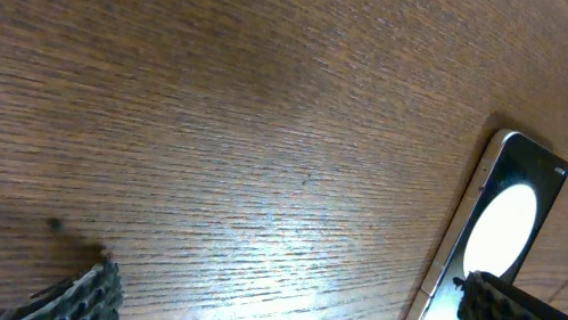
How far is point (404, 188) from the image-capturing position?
0.144 metres

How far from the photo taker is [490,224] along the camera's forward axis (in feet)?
0.551

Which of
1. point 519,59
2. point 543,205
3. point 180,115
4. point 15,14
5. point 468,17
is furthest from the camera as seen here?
point 543,205

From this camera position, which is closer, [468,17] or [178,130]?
[178,130]

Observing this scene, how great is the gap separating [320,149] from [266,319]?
0.063 metres

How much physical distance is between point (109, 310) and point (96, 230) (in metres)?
0.020

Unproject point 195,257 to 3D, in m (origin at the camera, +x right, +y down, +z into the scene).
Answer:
(-0.026, 0.029, 0.109)

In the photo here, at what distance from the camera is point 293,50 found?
0.104 metres

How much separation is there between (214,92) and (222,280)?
0.058 m

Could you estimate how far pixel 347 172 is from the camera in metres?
0.127

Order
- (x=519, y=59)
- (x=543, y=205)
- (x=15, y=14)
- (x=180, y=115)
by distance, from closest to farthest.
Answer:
1. (x=15, y=14)
2. (x=180, y=115)
3. (x=519, y=59)
4. (x=543, y=205)

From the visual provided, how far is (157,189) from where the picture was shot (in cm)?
9.8

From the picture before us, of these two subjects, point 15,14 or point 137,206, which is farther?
point 137,206

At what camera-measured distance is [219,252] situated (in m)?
0.112

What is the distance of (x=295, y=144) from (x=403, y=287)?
9.5 centimetres

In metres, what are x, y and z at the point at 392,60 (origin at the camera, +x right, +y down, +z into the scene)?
(0.036, -0.033, 0.122)

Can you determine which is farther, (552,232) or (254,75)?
(552,232)

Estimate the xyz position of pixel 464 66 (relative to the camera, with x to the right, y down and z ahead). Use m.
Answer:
(0.070, -0.036, 0.140)

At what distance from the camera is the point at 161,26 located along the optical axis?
8.7cm

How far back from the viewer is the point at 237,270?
11.8 centimetres

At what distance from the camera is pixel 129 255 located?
0.099 m

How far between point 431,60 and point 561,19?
85mm

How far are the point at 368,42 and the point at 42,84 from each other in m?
0.088
